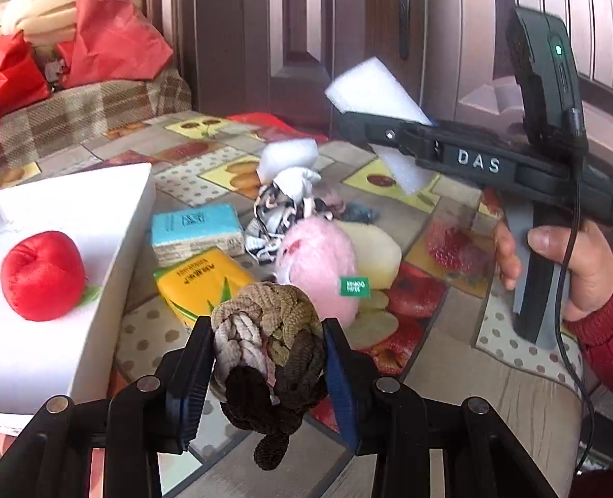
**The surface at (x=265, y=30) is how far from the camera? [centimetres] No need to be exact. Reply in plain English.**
Somewhere near 75 centimetres.

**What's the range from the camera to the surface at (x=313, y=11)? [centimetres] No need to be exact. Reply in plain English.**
Somewhere near 64 centimetres.

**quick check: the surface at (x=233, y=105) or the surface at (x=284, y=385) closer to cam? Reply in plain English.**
The surface at (x=284, y=385) is in front.

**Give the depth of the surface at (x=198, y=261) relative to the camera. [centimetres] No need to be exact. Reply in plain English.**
Estimated at 20 centimetres.

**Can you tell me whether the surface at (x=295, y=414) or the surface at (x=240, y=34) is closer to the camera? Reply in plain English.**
The surface at (x=295, y=414).

